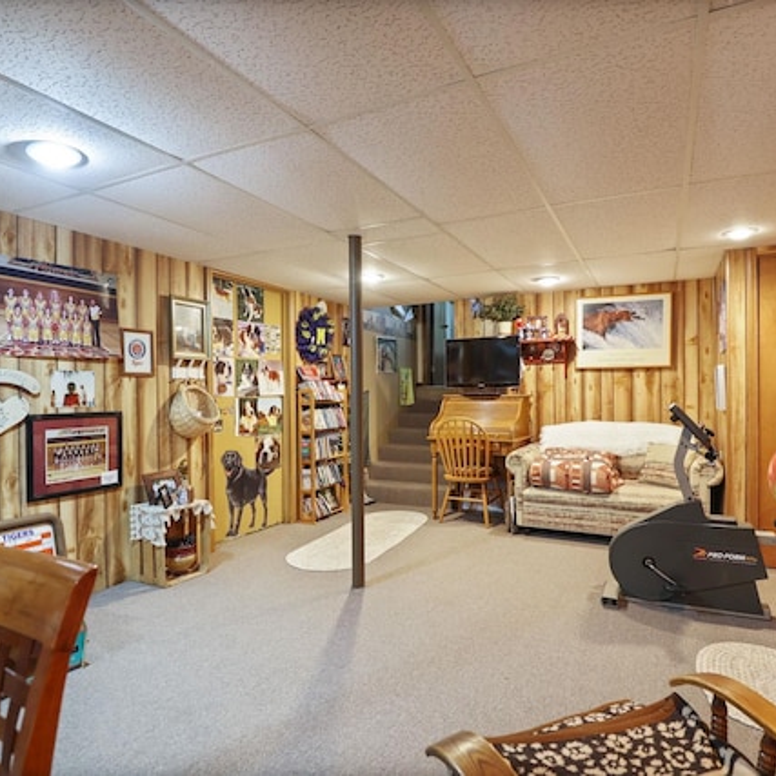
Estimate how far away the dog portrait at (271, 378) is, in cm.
475.0
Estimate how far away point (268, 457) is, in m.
4.719
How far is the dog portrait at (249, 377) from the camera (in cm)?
450.0
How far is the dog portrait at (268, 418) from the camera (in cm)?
475.0
